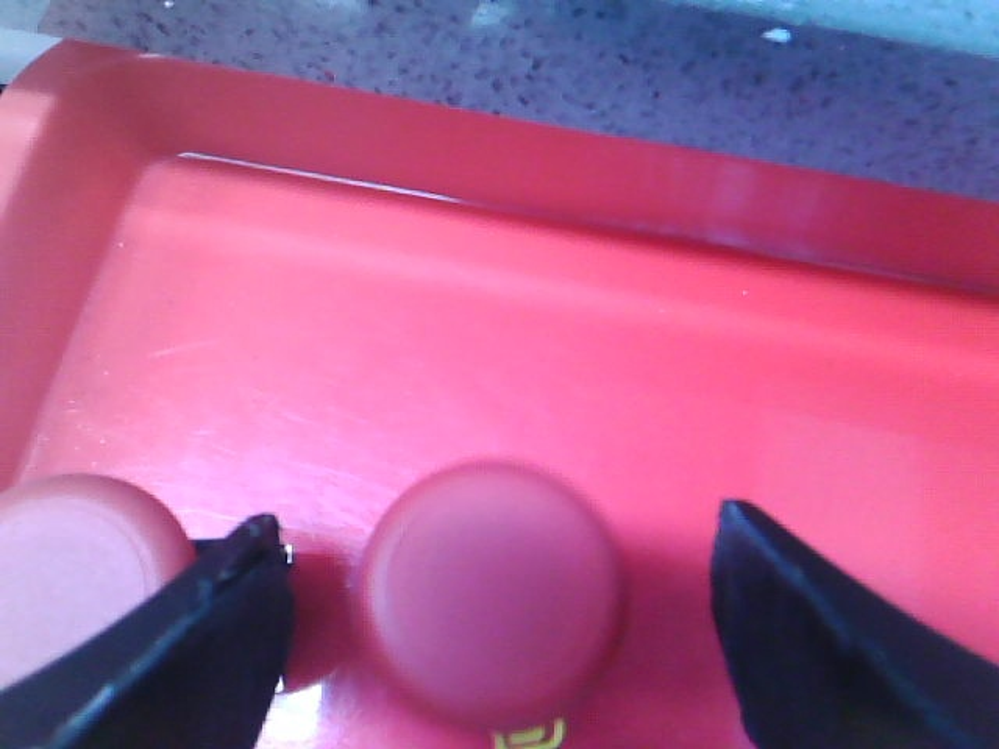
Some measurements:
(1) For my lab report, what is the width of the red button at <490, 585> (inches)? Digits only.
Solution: 1.4
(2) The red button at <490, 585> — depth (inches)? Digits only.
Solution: 4.3
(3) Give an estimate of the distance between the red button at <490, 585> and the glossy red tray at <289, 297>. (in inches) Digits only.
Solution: 4.7
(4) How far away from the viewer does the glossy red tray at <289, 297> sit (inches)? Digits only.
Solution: 8.0
